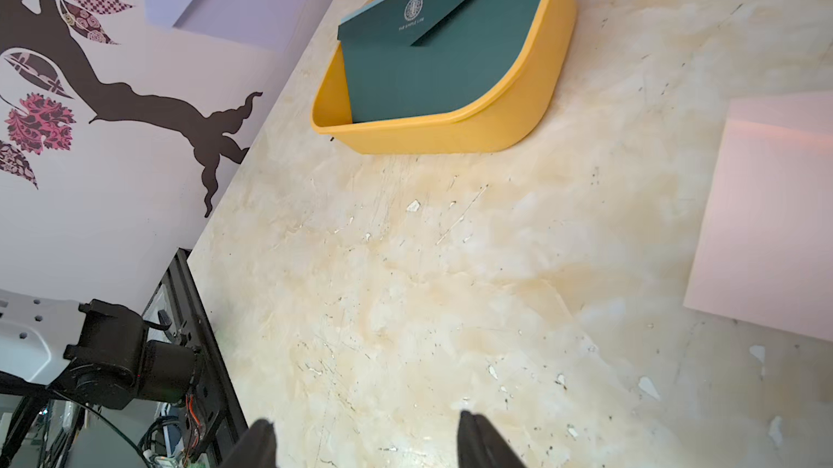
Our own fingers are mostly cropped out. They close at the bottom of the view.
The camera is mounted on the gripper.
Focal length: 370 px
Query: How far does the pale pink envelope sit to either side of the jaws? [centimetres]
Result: 18.9 centimetres right, roughly.
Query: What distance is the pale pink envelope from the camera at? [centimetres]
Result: Maybe 16.1 centimetres.
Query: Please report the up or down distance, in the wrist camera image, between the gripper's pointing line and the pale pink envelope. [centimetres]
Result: 0.9 centimetres up relative to the gripper axis.
